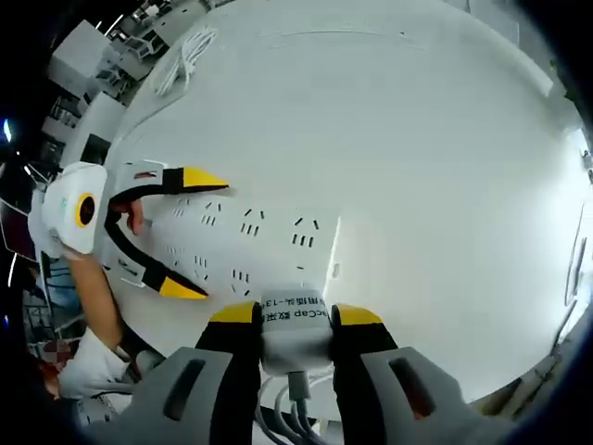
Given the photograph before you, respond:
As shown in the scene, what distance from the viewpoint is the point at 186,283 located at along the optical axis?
0.534ft

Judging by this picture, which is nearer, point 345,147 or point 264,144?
point 345,147

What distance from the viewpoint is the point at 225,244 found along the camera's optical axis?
15.9 centimetres

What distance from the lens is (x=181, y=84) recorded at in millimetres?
274

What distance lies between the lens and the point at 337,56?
0.202m

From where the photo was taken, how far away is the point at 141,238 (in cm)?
22.9

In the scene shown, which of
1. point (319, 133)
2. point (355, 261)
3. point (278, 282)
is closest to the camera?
point (278, 282)

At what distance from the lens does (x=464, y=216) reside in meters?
0.141

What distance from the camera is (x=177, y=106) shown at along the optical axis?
25.9 cm

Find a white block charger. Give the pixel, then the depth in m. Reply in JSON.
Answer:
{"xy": [295, 334], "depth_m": 0.079}

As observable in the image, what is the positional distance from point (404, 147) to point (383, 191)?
0.055m

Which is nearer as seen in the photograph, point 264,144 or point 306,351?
point 306,351

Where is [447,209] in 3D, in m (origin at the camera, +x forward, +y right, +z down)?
(0.147, 0.146, -0.012)

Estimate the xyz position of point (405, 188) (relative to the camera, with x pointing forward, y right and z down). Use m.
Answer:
(0.160, 0.101, -0.030)

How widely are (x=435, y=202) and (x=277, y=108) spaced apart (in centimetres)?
20.0

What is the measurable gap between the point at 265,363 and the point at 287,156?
0.178 metres

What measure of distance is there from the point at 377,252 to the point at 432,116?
171mm

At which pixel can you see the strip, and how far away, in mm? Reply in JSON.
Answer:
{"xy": [250, 236], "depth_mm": 154}

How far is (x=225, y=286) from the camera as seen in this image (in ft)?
0.516
